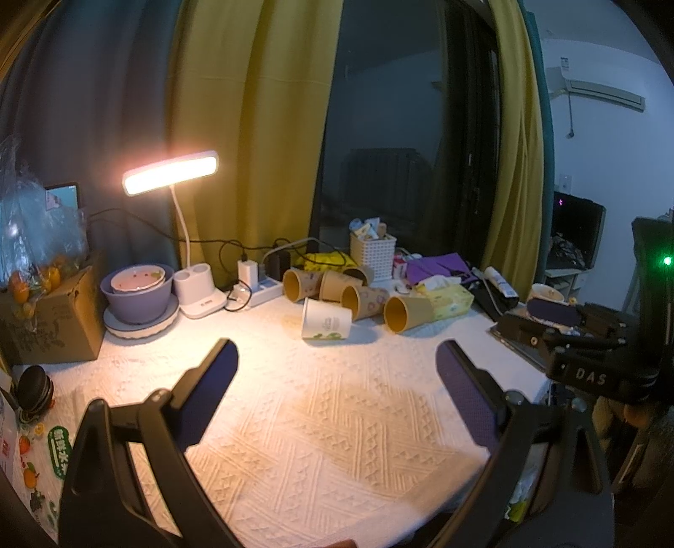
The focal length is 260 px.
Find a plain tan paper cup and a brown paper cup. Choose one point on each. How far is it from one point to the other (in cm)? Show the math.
Plain tan paper cup: at (363, 301), depth ≈ 47.9 cm
Brown paper cup: at (403, 312), depth ≈ 47.9 cm
Gap in the image plane ≈ 8.1 cm
Depth gap = 47.9 − 47.9 = 0.0 cm
Total distance = √(gap in the image plane² + depth gap²) = √(8.1² + 0.0²) = 8.1 cm
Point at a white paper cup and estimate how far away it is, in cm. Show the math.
Location: (324, 320)
Edges: (302, 318), (351, 323)
Size in pixels = √((351 − 302)² + (323 − 318)²) = 49 px
Real size ≈ 8.3 cm
Distance = focal length × real size / size in pixels = 260 × 8.3 / 49 = 44.0 cm
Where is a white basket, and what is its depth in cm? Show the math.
Location: (375, 253)
Edges: (352, 257), (393, 257)
Size in pixels = 393 − 352 = 41 px
Real size ≈ 11.1 cm
Distance = focal length × real size / size in pixels = 260 × 11.1 / 41 = 70.4 cm
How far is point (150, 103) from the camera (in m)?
0.301
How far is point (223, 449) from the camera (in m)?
0.221
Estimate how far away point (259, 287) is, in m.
0.562
